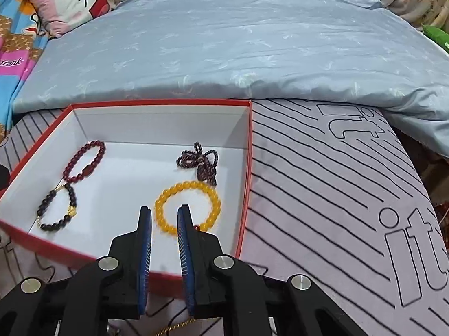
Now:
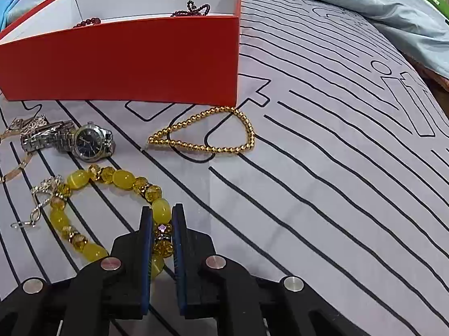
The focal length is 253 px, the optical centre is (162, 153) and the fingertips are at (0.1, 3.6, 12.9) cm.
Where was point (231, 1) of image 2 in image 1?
[240, 142]
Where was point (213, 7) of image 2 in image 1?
[220, 150]
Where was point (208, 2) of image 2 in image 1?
[215, 145]
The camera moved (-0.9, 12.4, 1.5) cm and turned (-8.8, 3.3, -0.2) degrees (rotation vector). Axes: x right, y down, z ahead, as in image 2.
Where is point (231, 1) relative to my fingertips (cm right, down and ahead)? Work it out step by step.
Same point in image 1: (240, 142)
Lens distortion: too large to triangulate
Depth ≈ 25.3 cm
Right of the camera ≈ 8.2 cm
Down from the camera ≈ -18.1 cm
Offset = (right, down, depth) − fingertips = (8.2, -18.1, 25.3) − (0.1, 3.6, 12.9) = (8.1, -21.7, 12.4) cm
Between the fingers? no
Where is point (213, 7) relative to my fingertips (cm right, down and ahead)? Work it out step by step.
Same point in image 1: (220, 150)
Lens distortion: too large to triangulate
Depth ≈ 26.6 cm
Right of the camera ≈ 6.1 cm
Down from the camera ≈ -17.8 cm
Offset = (right, down, depth) − fingertips = (6.1, -17.8, 26.6) − (0.1, 3.6, 12.9) = (6.0, -21.4, 13.7) cm
Between the fingers? no
